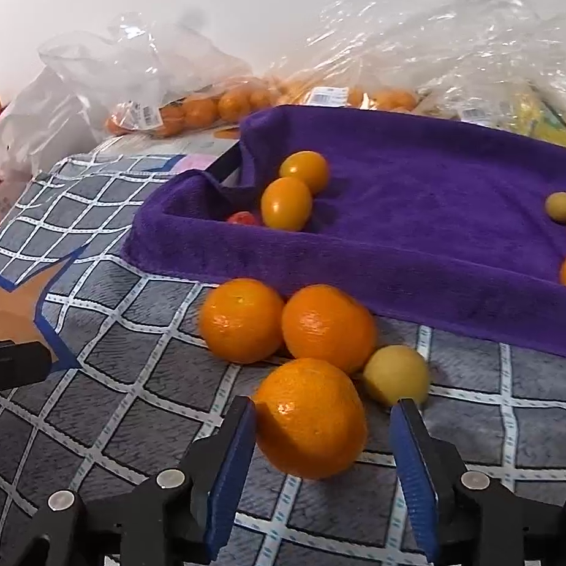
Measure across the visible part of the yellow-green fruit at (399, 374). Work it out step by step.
Actual span ≈ 2.6 cm
Endpoints: (363, 377), (429, 372)
Span in the image = √((429 − 363)² + (377 − 372)²) = 66 px
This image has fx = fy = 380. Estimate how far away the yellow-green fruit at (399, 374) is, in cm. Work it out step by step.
Distance from the camera = focal length × actual span ÷ span in the image = 380 × 2.6 ÷ 66 = 15.0 cm
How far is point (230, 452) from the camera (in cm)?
8.7
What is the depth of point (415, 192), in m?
0.263
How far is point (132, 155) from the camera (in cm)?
35.0
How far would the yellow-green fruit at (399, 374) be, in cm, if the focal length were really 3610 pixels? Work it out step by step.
Distance from the camera = focal length × actual span ÷ span in the image = 3610 × 2.6 ÷ 66 = 142.2 cm
